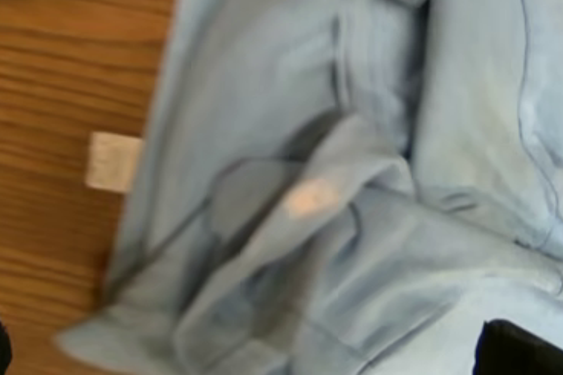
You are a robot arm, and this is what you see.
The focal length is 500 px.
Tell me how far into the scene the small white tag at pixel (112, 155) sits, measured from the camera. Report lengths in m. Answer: 0.234
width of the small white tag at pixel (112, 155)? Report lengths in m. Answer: 0.023
